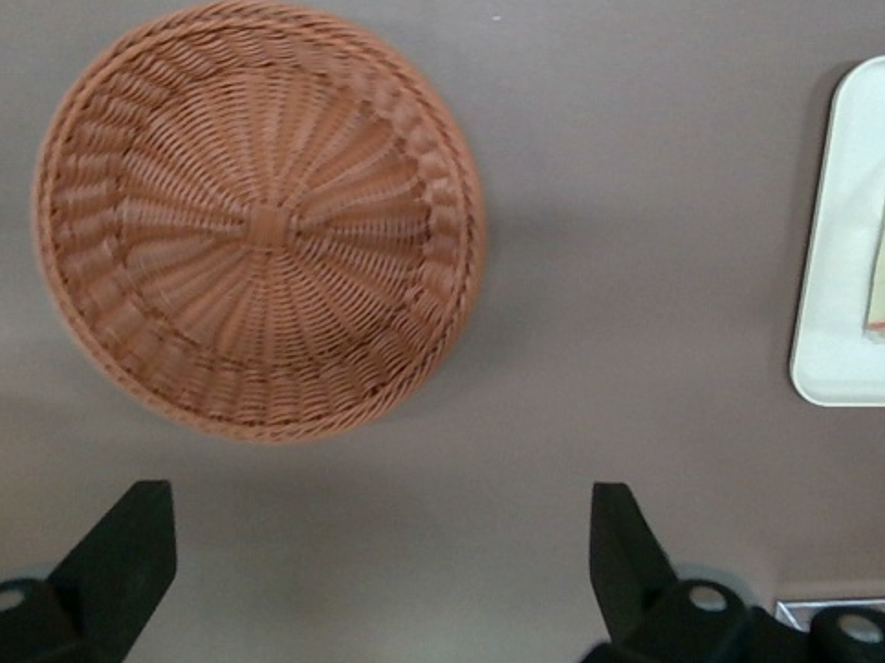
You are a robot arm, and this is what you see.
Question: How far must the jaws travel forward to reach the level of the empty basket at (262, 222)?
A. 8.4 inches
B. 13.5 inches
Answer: B.

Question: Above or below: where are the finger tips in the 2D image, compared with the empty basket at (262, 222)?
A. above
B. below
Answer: B.

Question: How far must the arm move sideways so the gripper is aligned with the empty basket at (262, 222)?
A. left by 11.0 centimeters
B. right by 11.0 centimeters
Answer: A.

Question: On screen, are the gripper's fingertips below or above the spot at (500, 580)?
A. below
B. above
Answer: B.

